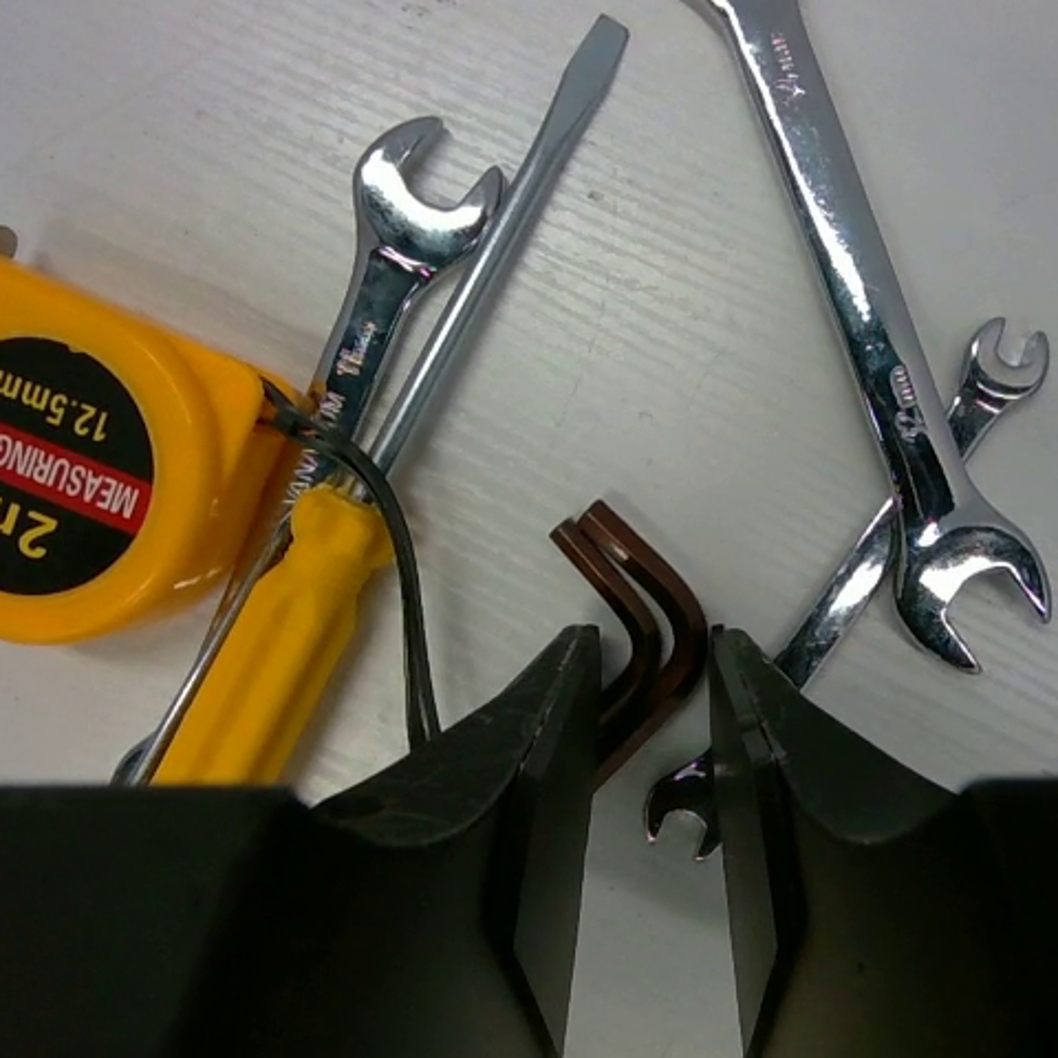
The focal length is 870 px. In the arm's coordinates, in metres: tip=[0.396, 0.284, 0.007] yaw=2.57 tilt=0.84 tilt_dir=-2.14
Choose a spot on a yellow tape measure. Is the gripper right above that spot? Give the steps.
Yellow tape measure: at (62, 474)
Going straight down, the gripper lands at: (651, 646)
Error right in the picture ≈ -0.090 m
Error up in the picture ≈ 0.030 m
Picture right, in the arm's axes = (cos(yaw), sin(yaw)) = (cos(2.57), sin(2.57)) = (-0.841, 0.541)
Picture up, in the arm's axes = (-sin(yaw), cos(yaw)) = (-0.541, -0.841)
Move = error right × picture right + error up × picture up = -0.090 × (-0.841, 0.541) + 0.030 × (-0.541, -0.841) = (0.059, -0.074) m
Target = tip + move = (0.396, 0.284) + (0.059, -0.074) = (0.455, 0.210) m
Length of the move = √(0.059² + (-0.074)²) = 0.095 m
Lined up (within 0.02 m)? 0.095 ≥ 0.02, so no
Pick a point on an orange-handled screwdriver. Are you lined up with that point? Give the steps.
Orange-handled screwdriver: at (309, 627)
Going straight down, the gripper lands at: (651, 646)
Error right in the picture ≈ -0.055 m
Error up in the picture ≈ 0.005 m
Picture right, in the arm's axes = (cos(yaw), sin(yaw)) = (cos(2.57), sin(2.57)) = (-0.841, 0.541)
Picture up, in the arm's axes = (-sin(yaw), cos(yaw)) = (-0.541, -0.841)
Move = error right × picture right + error up × picture up = -0.055 × (-0.841, 0.541) + 0.005 × (-0.541, -0.841) = (0.044, -0.034) m
Target = tip + move = (0.396, 0.284) + (0.044, -0.034) = (0.440, 0.250) m
Length of the move = √(0.044² + (-0.034)²) = 0.056 m
Lined up (within 0.02 m)? 0.056 ≥ 0.02, so no
